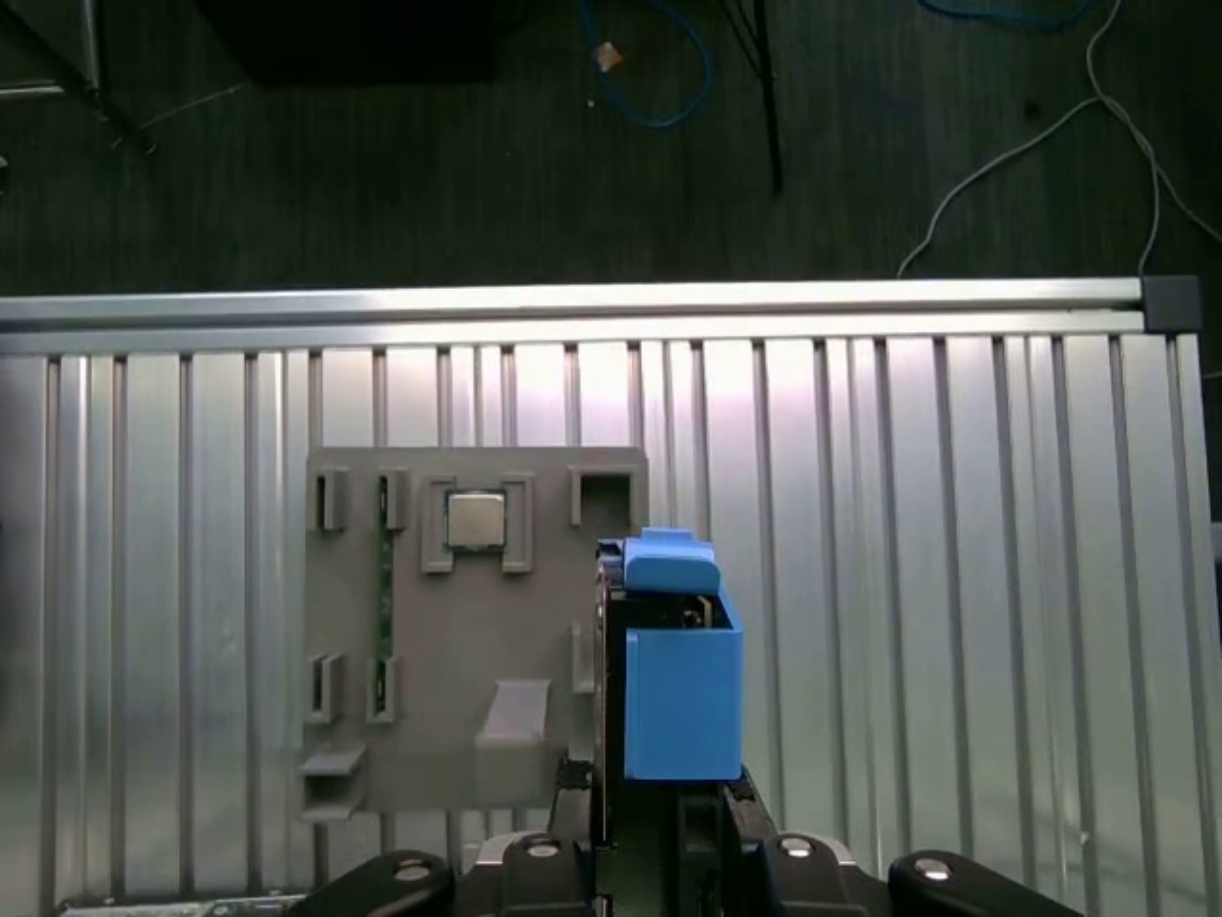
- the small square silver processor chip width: 3.3 centimetres.
